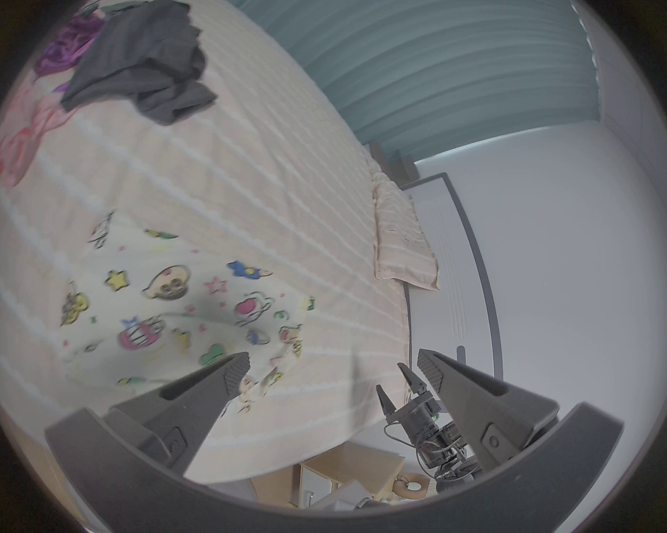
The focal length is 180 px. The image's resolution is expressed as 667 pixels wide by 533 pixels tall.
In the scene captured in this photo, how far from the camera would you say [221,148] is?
0.252 meters

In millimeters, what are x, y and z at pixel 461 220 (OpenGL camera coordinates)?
(779, 275, -923)

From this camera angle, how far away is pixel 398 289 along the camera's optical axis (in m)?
0.874

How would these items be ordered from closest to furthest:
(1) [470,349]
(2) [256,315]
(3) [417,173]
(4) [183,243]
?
(4) [183,243]
(2) [256,315]
(1) [470,349]
(3) [417,173]

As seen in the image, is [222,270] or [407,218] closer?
[222,270]

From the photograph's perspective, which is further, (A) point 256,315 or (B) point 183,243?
(A) point 256,315

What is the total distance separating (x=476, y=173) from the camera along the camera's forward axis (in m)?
0.980

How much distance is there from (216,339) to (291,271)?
0.194 metres

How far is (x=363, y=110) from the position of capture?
105.9 cm

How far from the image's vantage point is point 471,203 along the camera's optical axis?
92.9 cm

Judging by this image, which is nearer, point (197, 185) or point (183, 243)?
point (183, 243)

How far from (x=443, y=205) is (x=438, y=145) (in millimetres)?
687

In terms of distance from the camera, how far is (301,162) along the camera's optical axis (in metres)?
0.441

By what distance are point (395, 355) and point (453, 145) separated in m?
1.678

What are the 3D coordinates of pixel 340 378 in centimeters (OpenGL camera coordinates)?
(2.0, -26.6, -38.5)

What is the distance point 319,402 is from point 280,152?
56.5 centimetres

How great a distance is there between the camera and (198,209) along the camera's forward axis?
0.212 metres

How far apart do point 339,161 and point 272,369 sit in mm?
719

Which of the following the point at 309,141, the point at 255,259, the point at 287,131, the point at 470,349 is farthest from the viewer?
the point at 470,349

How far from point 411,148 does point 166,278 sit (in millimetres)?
1821

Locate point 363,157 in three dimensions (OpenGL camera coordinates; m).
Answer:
(0.180, 0.638, -0.946)

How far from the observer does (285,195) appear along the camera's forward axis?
1.201ft

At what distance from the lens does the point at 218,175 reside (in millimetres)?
244
